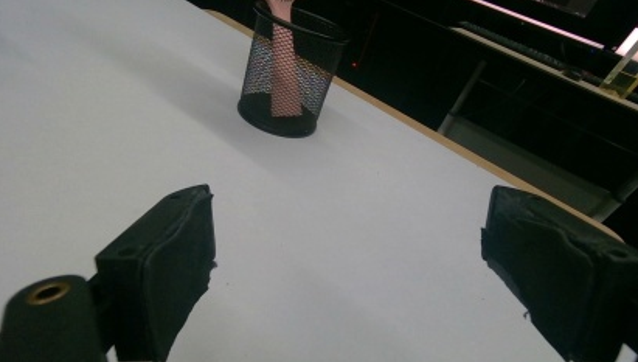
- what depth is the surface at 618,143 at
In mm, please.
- Roughly 1356 millimeters.
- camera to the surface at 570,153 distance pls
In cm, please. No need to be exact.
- Roughly 145 centimeters.
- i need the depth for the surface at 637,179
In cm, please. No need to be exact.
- Roughly 132 centimeters.
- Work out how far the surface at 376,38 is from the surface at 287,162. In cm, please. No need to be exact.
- Roughly 168 centimeters.
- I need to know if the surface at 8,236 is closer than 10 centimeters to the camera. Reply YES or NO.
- NO.
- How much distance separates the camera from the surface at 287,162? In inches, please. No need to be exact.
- Roughly 11 inches.
